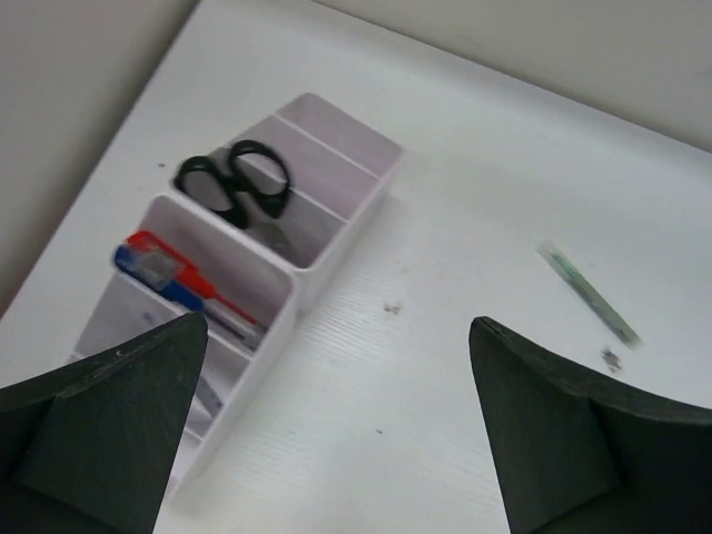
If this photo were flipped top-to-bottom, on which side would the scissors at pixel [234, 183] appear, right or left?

left

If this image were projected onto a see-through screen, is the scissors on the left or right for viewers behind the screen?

right

